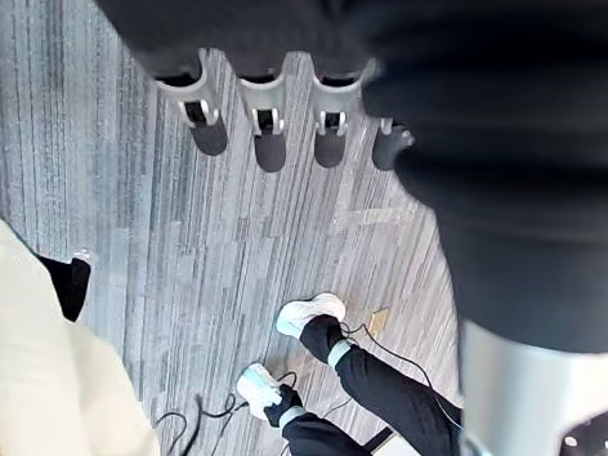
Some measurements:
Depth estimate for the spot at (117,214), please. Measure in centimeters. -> 65.7 centimeters
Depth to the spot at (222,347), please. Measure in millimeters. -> 970 millimeters
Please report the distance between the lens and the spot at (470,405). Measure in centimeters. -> 8.5 centimeters
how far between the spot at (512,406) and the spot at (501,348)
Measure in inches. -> 0.5 inches
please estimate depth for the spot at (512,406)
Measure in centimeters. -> 7.5 centimeters
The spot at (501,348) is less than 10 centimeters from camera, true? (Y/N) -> Y
